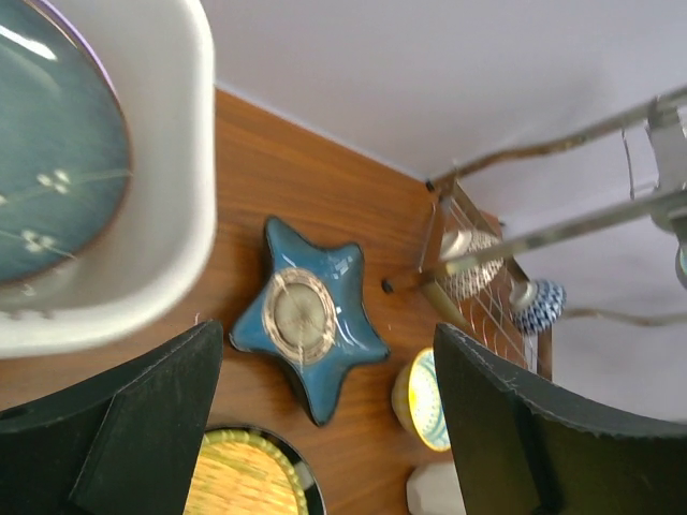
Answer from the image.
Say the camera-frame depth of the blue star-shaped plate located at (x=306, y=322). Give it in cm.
47.0cm
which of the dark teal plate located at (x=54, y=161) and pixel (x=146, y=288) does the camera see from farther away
the dark teal plate located at (x=54, y=161)
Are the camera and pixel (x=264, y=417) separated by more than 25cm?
yes
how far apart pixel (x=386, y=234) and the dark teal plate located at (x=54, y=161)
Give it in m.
0.451m
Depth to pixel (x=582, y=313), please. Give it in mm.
840mm
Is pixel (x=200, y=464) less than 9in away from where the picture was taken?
no
